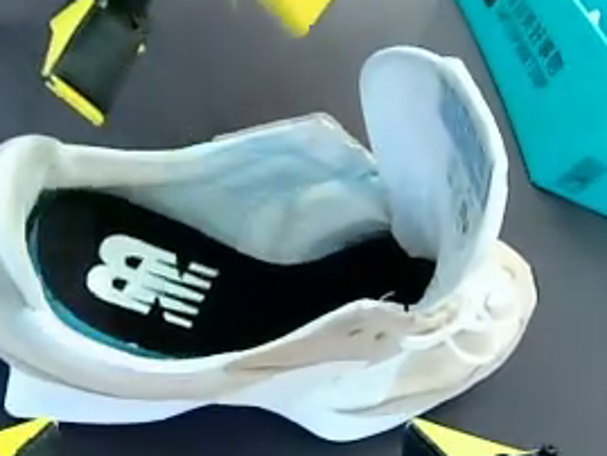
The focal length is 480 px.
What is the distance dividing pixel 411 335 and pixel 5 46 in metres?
0.311

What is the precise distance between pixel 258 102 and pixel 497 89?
11.63 inches

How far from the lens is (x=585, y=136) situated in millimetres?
356

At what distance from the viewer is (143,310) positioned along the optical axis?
152mm

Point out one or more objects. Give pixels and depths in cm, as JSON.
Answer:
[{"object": "shoe", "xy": [249, 355], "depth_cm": 13.1}]

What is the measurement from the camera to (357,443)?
0.743ft

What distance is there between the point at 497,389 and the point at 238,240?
0.203 metres

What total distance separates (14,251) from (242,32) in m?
0.299

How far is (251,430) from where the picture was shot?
21.0cm

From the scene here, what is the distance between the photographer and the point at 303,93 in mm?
342

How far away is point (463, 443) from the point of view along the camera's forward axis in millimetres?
89

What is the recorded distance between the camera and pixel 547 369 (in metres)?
0.305

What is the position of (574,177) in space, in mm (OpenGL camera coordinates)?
(256, 50, -394)

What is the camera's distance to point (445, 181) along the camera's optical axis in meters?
0.146

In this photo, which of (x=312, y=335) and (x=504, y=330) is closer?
(x=312, y=335)

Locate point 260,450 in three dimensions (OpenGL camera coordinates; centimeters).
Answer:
(-1.8, -10.5, -20.6)

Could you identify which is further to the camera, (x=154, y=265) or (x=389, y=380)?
(x=389, y=380)

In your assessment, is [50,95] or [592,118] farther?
[592,118]
